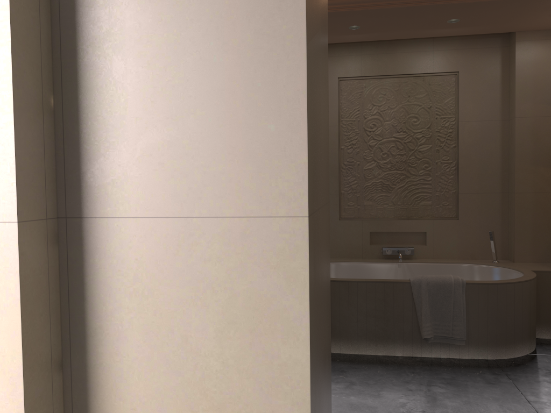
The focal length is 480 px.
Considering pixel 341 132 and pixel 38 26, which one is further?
pixel 341 132

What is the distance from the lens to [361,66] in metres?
4.38

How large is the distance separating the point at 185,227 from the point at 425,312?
108 inches

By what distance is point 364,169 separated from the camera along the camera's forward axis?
14.6ft

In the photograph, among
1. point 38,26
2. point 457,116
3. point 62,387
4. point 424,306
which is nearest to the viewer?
point 38,26

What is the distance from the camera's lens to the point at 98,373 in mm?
910

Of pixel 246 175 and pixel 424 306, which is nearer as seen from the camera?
pixel 246 175

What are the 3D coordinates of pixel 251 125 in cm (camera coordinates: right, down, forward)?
(-4, -14, 84)

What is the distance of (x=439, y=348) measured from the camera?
335cm

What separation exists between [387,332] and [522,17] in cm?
262

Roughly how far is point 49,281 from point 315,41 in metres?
0.72

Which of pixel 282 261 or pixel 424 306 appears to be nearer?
pixel 282 261

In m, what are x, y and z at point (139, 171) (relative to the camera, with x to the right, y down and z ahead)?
(-0.25, -0.06, 0.88)

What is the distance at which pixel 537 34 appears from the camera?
4.00m

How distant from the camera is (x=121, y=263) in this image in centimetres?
89

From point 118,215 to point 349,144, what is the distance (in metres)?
3.74

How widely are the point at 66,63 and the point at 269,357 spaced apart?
660mm

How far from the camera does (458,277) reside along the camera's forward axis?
3.32 m

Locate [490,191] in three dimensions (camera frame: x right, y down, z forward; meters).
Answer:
(1.91, -0.13, 4.25)

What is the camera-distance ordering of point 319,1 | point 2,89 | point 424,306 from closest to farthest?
1. point 2,89
2. point 319,1
3. point 424,306

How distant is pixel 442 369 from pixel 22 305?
2931mm

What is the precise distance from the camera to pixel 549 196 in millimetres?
4035

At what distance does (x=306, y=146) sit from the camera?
2.72 ft
